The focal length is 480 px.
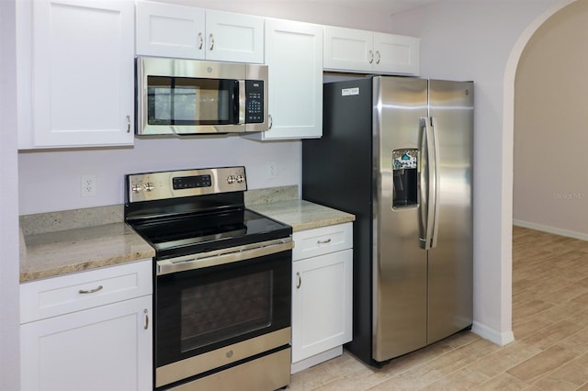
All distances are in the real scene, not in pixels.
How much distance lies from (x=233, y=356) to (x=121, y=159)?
4.04 ft

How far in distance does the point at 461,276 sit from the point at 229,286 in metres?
1.64

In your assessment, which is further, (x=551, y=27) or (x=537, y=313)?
(x=551, y=27)

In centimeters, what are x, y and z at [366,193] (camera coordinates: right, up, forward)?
(42, 1, 276)

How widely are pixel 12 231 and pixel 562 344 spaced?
3224mm

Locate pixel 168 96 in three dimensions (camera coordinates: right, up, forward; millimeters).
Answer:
(-625, 493, 2377)

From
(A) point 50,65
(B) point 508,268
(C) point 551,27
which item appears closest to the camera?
(A) point 50,65

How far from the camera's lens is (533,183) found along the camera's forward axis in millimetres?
6094

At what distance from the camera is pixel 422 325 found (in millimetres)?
2941

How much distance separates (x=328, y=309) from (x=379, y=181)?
0.81m

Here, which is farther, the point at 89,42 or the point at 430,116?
the point at 430,116

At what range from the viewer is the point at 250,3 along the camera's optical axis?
298 centimetres

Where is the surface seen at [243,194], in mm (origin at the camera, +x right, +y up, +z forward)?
(-324, 9, 3082)

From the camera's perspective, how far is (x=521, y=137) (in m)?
6.16

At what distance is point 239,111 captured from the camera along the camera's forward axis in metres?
2.59

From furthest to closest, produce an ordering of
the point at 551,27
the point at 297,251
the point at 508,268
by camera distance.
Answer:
the point at 551,27, the point at 508,268, the point at 297,251

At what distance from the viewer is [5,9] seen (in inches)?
47.9

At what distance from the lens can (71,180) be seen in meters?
2.51

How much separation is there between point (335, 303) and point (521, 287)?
2.18 m

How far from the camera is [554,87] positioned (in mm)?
5680

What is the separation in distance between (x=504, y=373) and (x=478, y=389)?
11.0 inches

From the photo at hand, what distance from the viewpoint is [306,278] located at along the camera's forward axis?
2691 millimetres

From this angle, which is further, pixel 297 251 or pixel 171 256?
pixel 297 251
